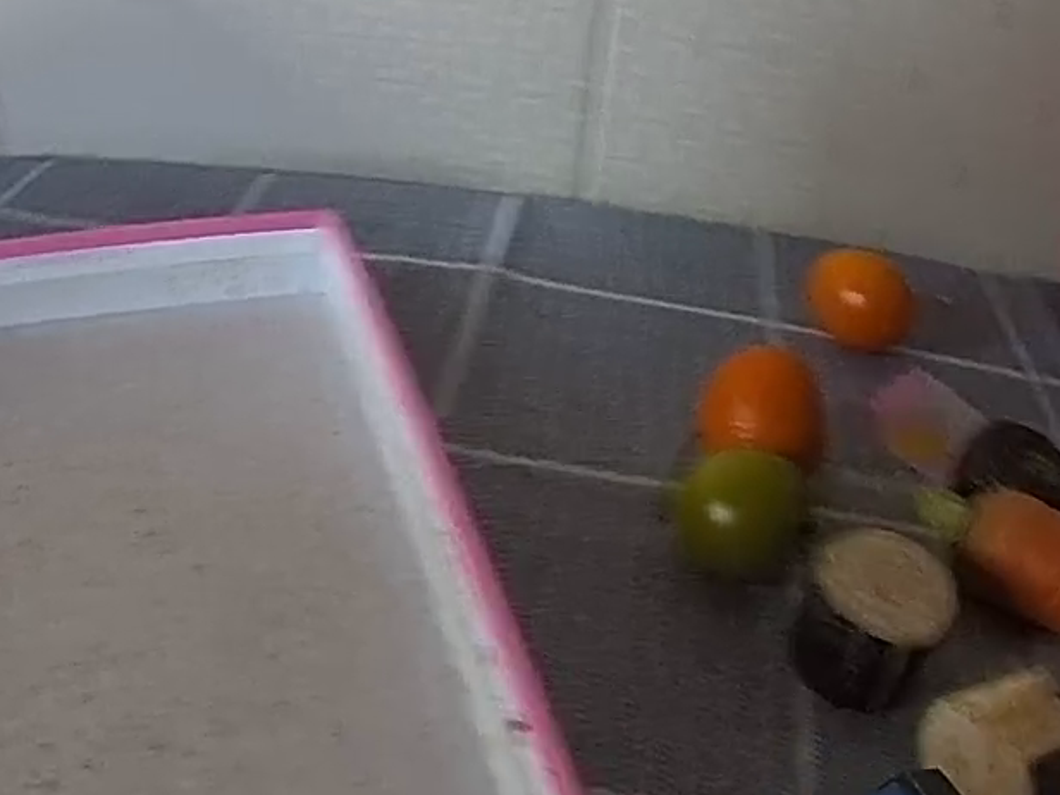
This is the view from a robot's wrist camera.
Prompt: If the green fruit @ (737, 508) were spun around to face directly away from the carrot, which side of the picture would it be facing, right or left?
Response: left

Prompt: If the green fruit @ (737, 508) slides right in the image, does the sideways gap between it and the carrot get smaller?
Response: yes

